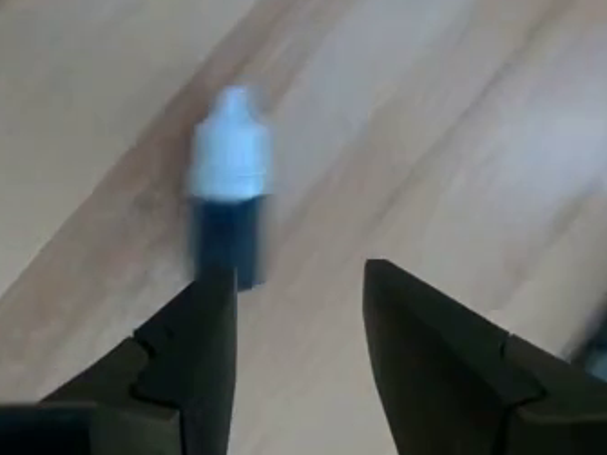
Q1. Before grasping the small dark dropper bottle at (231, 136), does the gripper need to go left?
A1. Yes.

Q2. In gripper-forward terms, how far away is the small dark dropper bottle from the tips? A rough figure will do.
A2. 4 cm.

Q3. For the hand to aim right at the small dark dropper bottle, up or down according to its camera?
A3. Up.

